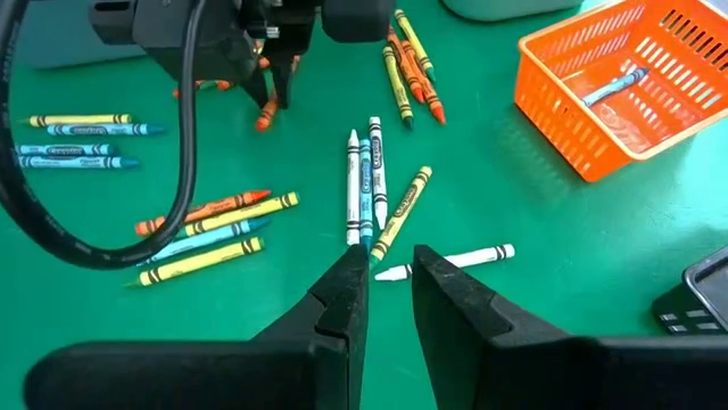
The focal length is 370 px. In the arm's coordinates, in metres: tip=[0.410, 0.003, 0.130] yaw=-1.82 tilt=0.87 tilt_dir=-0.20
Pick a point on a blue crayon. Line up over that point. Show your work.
Blue crayon: at (82, 129)
Going straight down, the gripper lands at: (390, 338)
Error right in the picture ≈ -0.237 m
Error up in the picture ≈ 0.152 m
Picture right, in the arm's axes = (cos(yaw), sin(yaw)) = (cos(-1.82), sin(-1.82)) = (-0.247, -0.969)
Picture up, in the arm's axes = (-sin(yaw), cos(yaw)) = (0.969, -0.247)
Move = error right · picture right + error up · picture up = -0.237 · (-0.247, -0.969) + 0.152 · (0.969, -0.247) = (0.206, 0.192) m
New position = tip + move = (0.410, 0.003) + (0.206, 0.192) = (0.616, 0.195) m
Distance to move = √(0.206² + 0.192²) = 0.282 m
Lined up before moving (within 0.02 m)? 0.282 ≥ 0.02, so no
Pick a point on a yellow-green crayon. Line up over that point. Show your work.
Yellow-green crayon: at (251, 245)
Going straight down, the gripper lands at: (390, 338)
Error right in the picture ≈ -0.090 m
Error up in the picture ≈ 0.057 m
Picture right, in the arm's axes = (cos(yaw), sin(yaw)) = (cos(-1.82), sin(-1.82)) = (-0.247, -0.969)
Picture up, in the arm's axes = (-sin(yaw), cos(yaw)) = (0.969, -0.247)
Move = error right · picture right + error up · picture up = -0.090 · (-0.247, -0.969) + 0.057 · (0.969, -0.247) = (0.077, 0.073) m
New position = tip + move = (0.410, 0.003) + (0.077, 0.073) = (0.487, 0.076) m
Distance to move = √(0.077² + 0.073²) = 0.106 m
Lined up before moving (within 0.02 m)? 0.106 ≥ 0.02, so no
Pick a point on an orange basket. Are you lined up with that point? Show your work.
Orange basket: at (663, 35)
Going straight down, the gripper lands at: (390, 338)
Error right in the picture ≈ 0.230 m
Error up in the picture ≈ 0.229 m
Picture right, in the arm's axes = (cos(yaw), sin(yaw)) = (cos(-1.82), sin(-1.82)) = (-0.247, -0.969)
Picture up, in the arm's axes = (-sin(yaw), cos(yaw)) = (0.969, -0.247)
Move = error right · picture right + error up · picture up = 0.230 · (-0.247, -0.969) + 0.229 · (0.969, -0.247) = (0.165, -0.279) m
New position = tip + move = (0.410, 0.003) + (0.165, -0.279) = (0.575, -0.276) m
Distance to move = √(0.165² + (-0.279)²) = 0.324 m
Lined up (within 0.02 m)? 0.324 ≥ 0.02, so no
